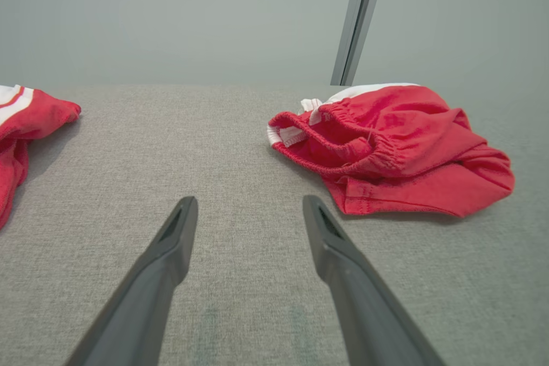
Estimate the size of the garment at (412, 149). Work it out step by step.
Physical size ≈ 18.2 cm
Edges: (273, 146), (501, 151)
Apparent size = √((501 − 273)² + (151 − 146)²) = 228 px
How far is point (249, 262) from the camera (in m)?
0.16
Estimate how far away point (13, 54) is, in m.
0.57
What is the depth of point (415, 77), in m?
0.72
